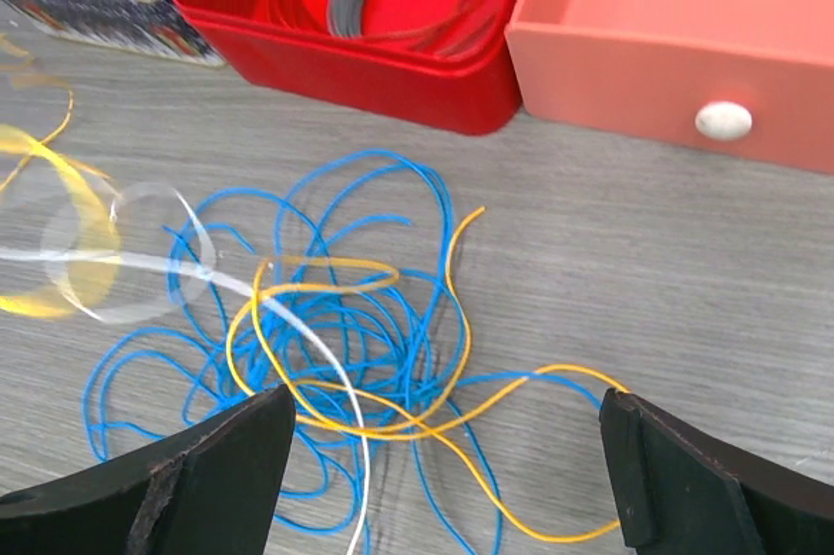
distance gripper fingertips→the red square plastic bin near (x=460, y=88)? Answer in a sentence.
The gap is 16.7 centimetres.
